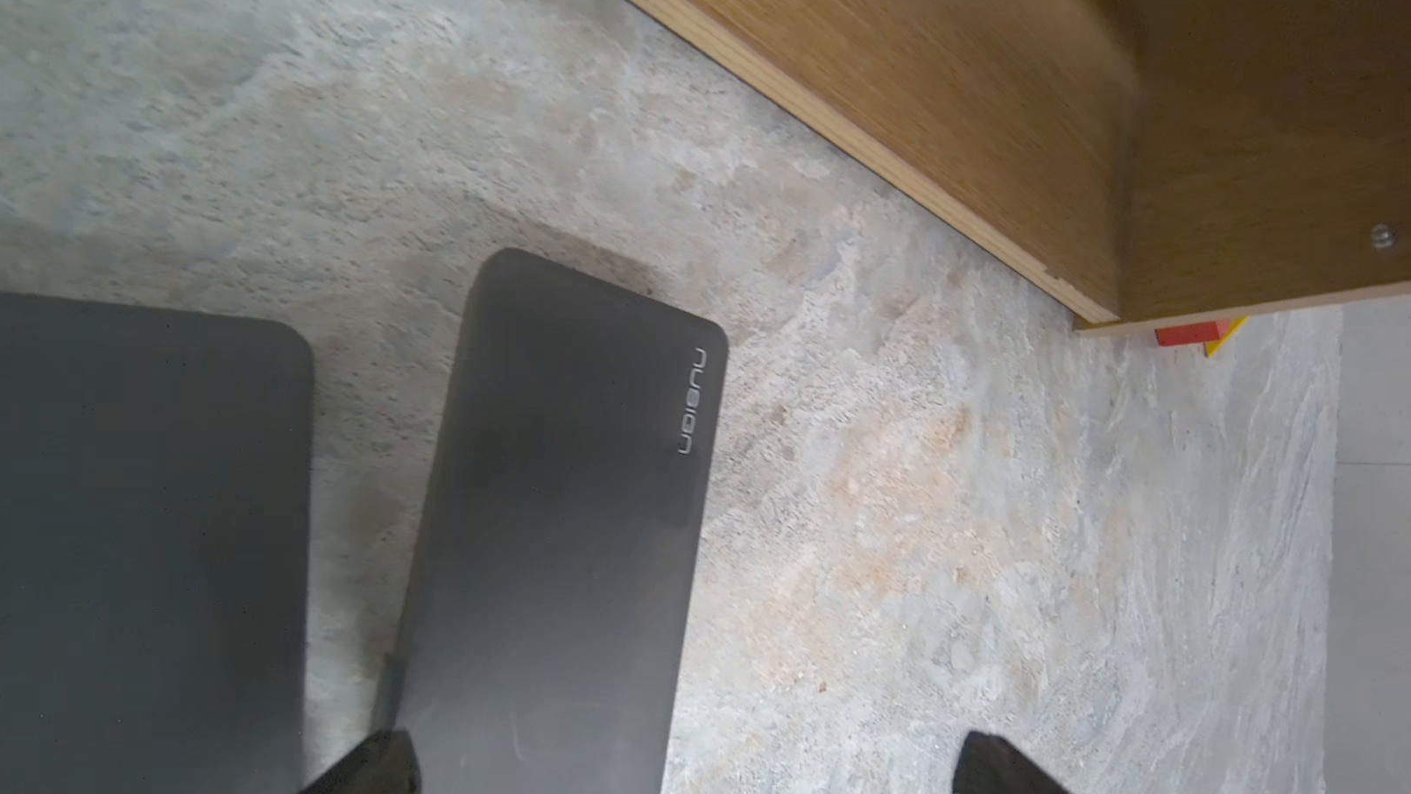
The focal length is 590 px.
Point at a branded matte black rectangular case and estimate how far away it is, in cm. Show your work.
Location: (539, 649)
Endpoints: (412, 578), (685, 620)
Apparent size = √((685 - 412)² + (620 - 578)²) = 276 px
Physical size ≈ 6.7 cm
Depth = focal length · physical size / apparent size = 590 · 6.7 / 276 = 14.3 cm
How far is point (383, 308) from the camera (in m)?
0.141
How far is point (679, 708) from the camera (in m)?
0.181
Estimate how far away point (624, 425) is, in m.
0.149
